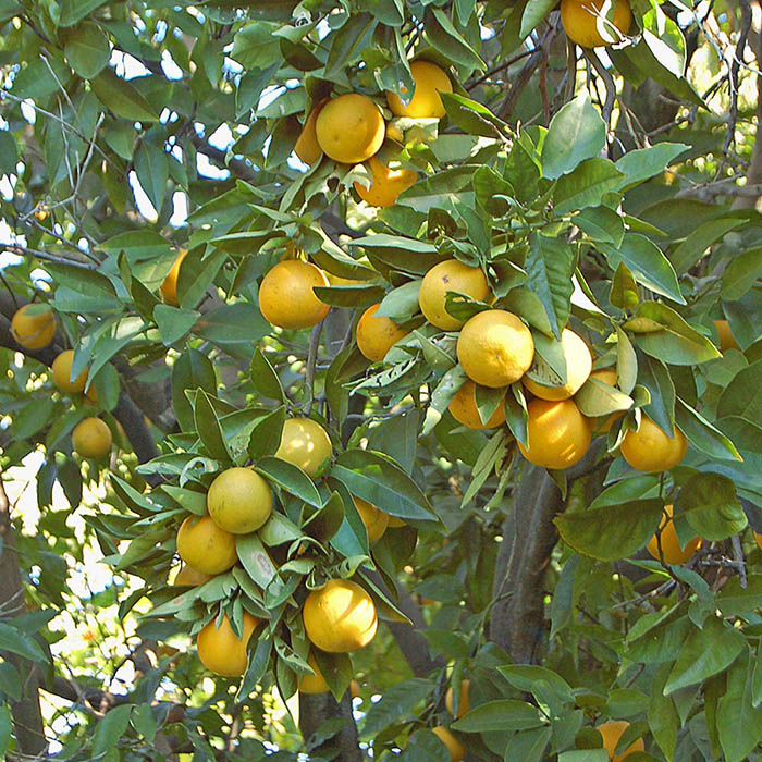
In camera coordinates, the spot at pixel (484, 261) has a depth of 5.0 feet.
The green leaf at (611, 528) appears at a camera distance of 5.6 feet.
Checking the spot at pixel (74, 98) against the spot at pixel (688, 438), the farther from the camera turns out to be the spot at pixel (74, 98).
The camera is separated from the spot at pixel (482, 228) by 5.1 feet.
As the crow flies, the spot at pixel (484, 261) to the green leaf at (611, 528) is 1.1 feet.
